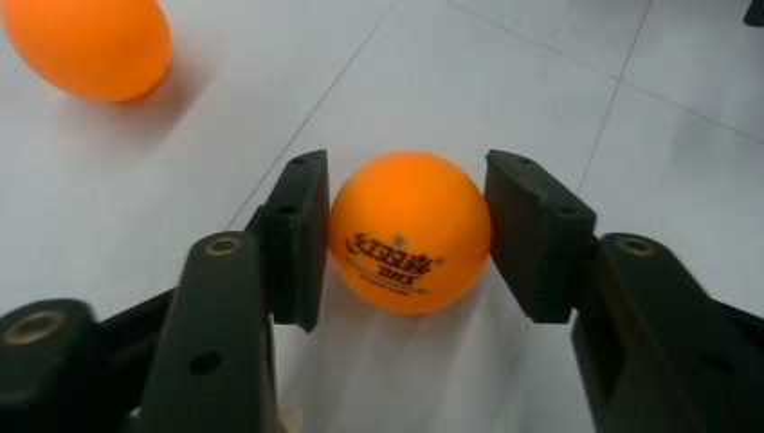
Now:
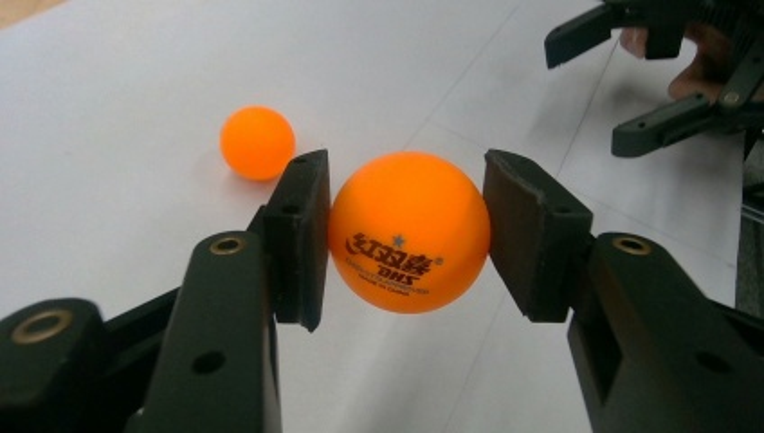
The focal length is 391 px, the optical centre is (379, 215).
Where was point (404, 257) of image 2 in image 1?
moved
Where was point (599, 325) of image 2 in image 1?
on the gripper
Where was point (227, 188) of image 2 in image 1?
[65, 119]
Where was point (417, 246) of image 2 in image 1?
moved
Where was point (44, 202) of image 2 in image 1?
out of view
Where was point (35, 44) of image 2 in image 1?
out of view
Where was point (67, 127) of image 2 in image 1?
out of view
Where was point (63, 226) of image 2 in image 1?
out of view
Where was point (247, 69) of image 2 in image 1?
out of view
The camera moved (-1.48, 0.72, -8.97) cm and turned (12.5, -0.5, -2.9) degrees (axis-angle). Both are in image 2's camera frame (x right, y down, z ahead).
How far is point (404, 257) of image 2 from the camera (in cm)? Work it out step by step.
Same point in image 1: it moved, so can't triangulate
Depth by eye ≈ 9.8 cm
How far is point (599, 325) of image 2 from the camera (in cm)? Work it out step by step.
Same point in image 1: it moves with the camera, so can't triangulate
Depth by eye ≈ 7.6 cm
